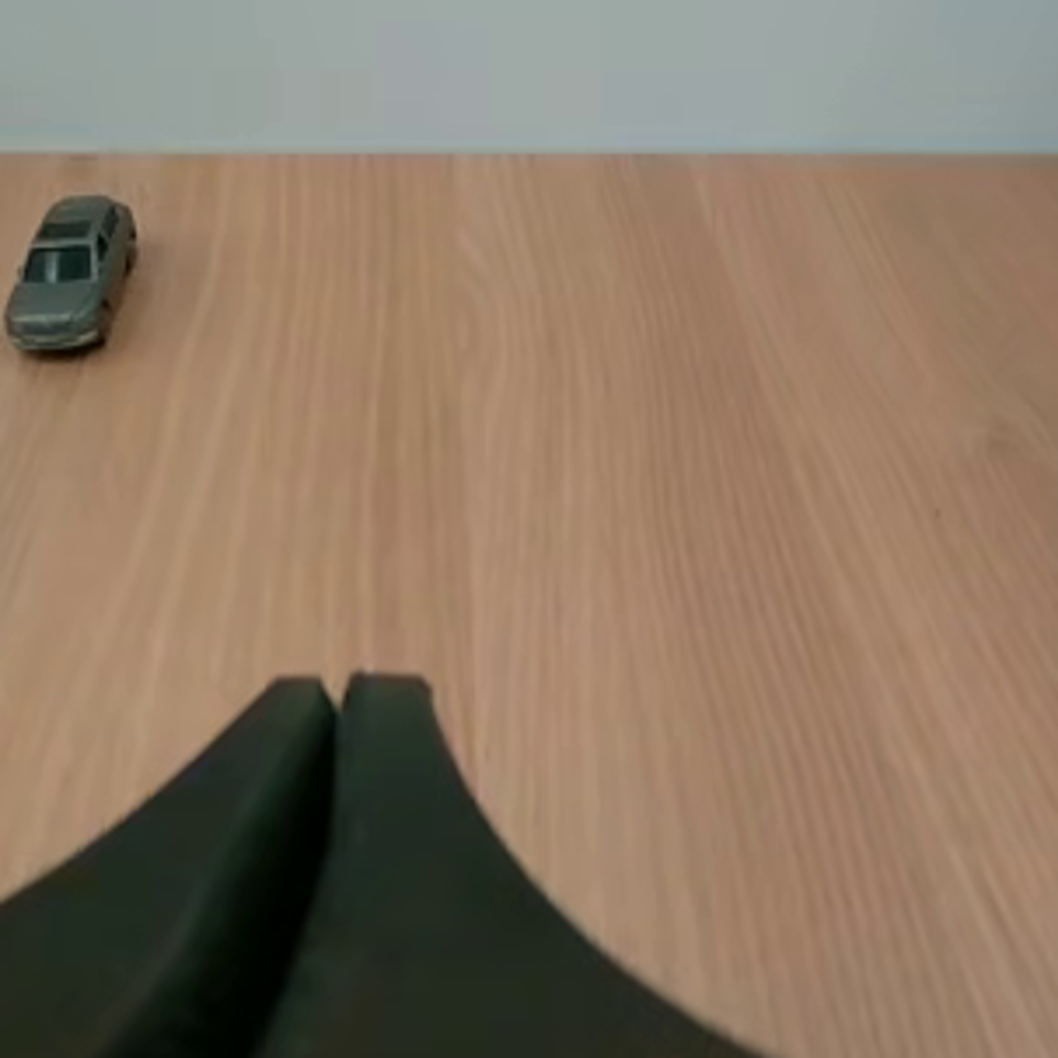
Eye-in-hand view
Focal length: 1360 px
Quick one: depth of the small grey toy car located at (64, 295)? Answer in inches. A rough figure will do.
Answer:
It's roughly 15 inches from the lens.
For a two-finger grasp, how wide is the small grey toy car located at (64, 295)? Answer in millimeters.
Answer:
Probably around 28 millimeters.
